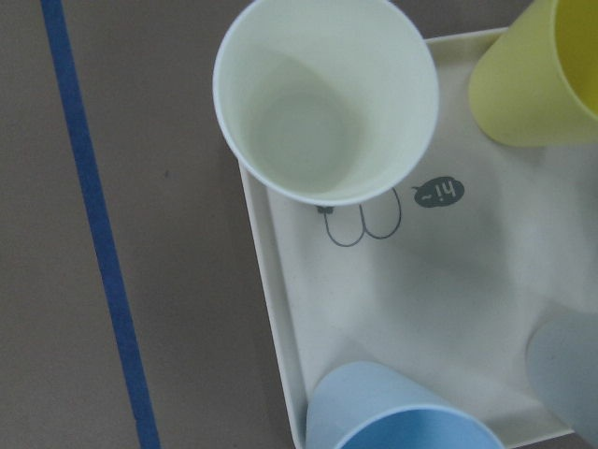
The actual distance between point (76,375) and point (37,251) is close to 0.066 m.
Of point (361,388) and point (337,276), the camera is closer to point (361,388).
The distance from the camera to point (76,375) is 0.219 m.
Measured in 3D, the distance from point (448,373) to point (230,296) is 0.126 m.
